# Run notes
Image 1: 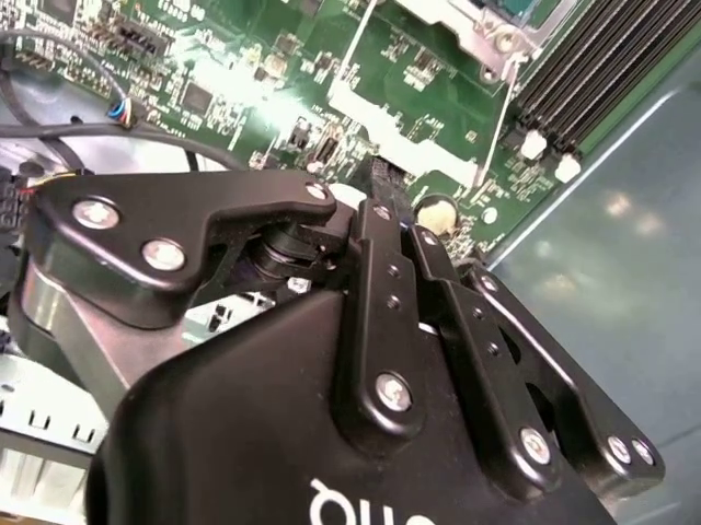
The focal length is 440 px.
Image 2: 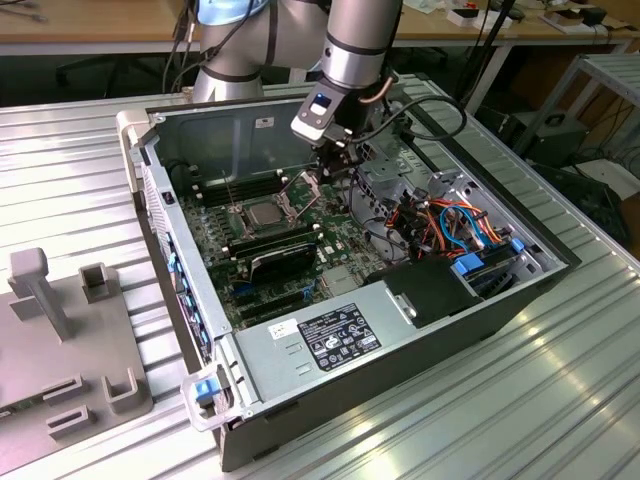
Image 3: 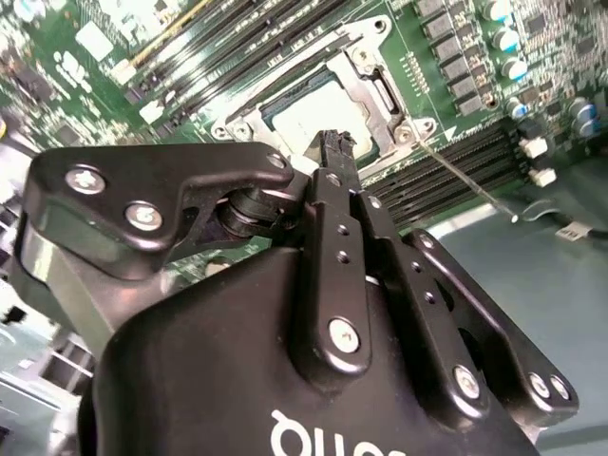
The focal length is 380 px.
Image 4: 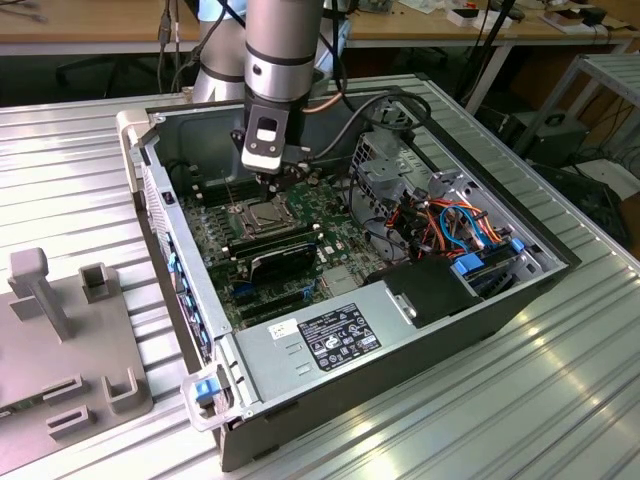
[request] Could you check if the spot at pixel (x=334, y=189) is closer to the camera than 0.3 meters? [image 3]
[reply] Yes.
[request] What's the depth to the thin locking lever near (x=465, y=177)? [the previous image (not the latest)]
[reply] 0.207 meters.
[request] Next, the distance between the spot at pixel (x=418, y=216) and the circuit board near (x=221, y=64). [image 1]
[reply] 0.110 meters.
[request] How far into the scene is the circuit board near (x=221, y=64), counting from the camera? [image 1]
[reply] 0.178 meters.
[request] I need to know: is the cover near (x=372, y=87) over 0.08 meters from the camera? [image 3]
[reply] Yes.
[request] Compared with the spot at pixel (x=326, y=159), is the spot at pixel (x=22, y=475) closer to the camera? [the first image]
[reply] No.
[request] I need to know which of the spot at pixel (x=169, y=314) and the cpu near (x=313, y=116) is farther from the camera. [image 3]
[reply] The cpu near (x=313, y=116).
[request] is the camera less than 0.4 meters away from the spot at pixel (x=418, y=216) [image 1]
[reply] Yes.
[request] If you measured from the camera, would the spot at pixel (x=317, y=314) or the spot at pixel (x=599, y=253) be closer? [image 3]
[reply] The spot at pixel (x=317, y=314).
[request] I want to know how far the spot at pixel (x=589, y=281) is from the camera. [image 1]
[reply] 0.179 meters.
